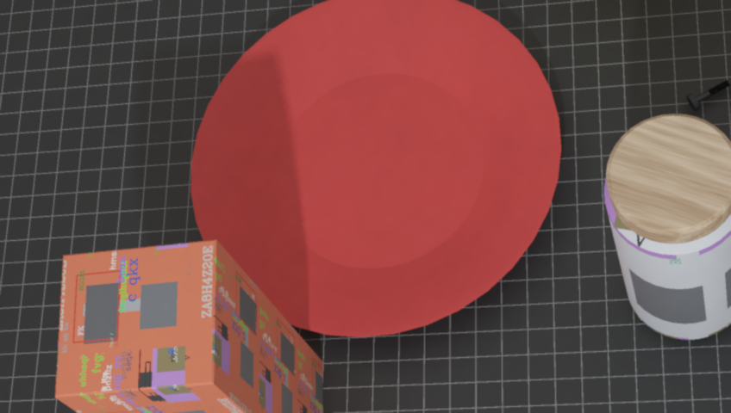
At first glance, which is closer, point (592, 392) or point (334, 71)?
point (592, 392)

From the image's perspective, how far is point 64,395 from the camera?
0.697m

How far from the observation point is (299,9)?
3.167 feet

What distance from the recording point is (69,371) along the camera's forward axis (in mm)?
700

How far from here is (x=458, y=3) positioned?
0.917 m

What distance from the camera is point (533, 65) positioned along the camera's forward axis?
89.2 centimetres

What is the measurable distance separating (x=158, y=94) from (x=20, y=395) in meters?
0.194

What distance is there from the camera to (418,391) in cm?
86.0

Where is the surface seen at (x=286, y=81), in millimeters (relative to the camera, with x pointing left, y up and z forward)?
(45, 72, 936)

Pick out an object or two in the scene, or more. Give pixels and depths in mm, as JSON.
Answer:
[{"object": "jar", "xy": [673, 223], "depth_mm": 703}, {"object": "bolt", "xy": [705, 95], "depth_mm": 879}]

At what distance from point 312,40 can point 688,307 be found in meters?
0.281

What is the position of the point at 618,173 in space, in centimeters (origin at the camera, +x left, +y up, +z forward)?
(-11.2, 1.5, 71.7)

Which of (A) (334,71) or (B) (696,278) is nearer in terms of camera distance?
(B) (696,278)

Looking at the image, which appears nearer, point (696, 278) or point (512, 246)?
point (696, 278)

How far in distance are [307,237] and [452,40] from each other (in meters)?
0.139

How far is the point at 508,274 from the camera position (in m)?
0.873

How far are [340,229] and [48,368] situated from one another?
183mm

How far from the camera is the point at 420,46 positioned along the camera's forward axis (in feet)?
3.037
